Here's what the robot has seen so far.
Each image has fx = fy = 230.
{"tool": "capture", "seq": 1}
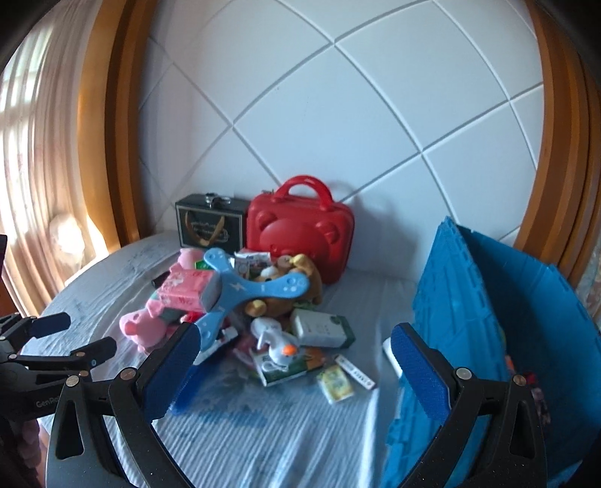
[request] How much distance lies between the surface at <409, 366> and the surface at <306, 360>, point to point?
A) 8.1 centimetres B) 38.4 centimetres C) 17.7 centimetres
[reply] B)
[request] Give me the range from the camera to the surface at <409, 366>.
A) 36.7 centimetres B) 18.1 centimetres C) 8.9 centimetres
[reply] C)
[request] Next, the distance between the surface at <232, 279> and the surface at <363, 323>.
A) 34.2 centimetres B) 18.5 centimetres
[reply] A)
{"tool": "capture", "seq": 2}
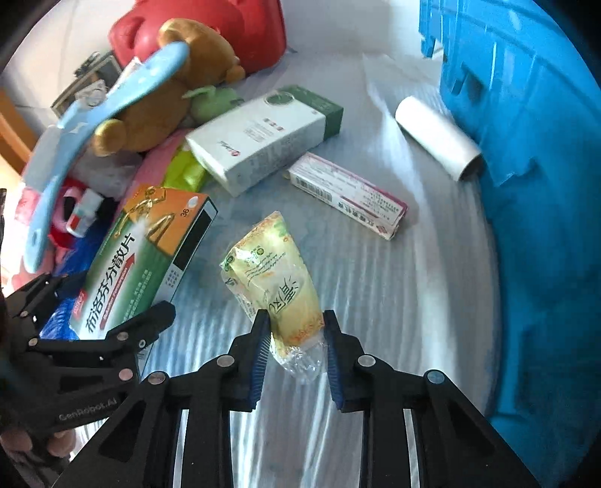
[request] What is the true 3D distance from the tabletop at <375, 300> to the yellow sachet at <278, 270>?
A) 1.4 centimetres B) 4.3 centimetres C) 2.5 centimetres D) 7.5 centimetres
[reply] D)
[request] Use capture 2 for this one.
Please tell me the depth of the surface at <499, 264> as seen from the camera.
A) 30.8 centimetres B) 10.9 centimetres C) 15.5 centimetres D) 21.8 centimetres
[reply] C)
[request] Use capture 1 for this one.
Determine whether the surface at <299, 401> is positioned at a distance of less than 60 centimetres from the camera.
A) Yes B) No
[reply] A)
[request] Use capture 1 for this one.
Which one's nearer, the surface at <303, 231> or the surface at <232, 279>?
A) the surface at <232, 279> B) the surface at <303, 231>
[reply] A)
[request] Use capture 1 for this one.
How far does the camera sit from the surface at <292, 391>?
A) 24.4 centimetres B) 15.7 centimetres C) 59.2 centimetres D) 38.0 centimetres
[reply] D)
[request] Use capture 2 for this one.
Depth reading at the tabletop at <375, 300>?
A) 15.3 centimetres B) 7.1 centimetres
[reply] A)
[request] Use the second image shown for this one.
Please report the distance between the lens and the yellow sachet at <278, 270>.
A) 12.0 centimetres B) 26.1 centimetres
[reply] A)
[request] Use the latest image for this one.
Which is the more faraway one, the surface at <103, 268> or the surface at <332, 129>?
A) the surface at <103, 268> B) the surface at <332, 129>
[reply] B)
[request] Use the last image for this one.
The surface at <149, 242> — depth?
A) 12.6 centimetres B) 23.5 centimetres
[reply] A)
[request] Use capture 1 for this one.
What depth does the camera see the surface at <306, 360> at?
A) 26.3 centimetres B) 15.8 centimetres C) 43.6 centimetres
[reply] C)
